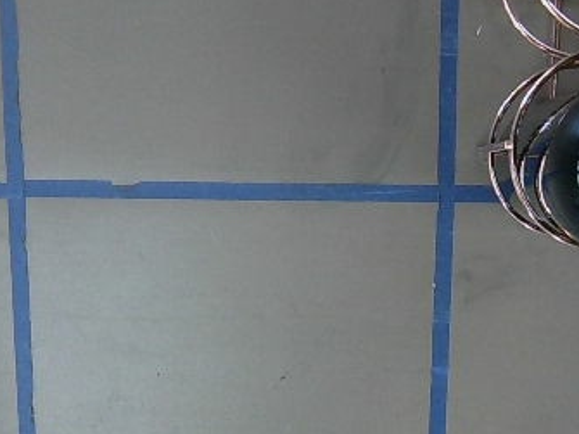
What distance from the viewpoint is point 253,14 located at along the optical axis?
452 millimetres

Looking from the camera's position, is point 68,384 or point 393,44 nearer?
point 393,44

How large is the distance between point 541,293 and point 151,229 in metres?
0.228

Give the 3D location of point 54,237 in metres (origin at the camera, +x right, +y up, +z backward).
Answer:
(-0.134, -0.013, -0.475)

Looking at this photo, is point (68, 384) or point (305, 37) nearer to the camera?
point (305, 37)

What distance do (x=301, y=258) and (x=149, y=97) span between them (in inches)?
4.85

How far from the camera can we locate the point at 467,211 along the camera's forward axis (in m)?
0.449

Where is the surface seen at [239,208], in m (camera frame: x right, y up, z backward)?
(-0.028, 0.005, -0.462)

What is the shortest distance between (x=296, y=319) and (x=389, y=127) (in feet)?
0.402

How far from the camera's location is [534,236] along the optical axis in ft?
1.463

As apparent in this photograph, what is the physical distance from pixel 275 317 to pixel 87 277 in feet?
0.364

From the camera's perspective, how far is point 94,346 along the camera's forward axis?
47.8 cm

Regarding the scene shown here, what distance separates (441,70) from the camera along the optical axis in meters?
0.444

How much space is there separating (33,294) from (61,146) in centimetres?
8.8

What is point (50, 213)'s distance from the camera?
18.64 inches

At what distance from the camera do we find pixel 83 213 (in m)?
0.471

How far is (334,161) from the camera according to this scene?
454 mm

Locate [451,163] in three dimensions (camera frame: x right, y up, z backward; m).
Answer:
(0.092, 0.030, -0.448)

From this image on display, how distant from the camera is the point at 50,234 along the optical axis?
475mm

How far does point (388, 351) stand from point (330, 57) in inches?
6.71
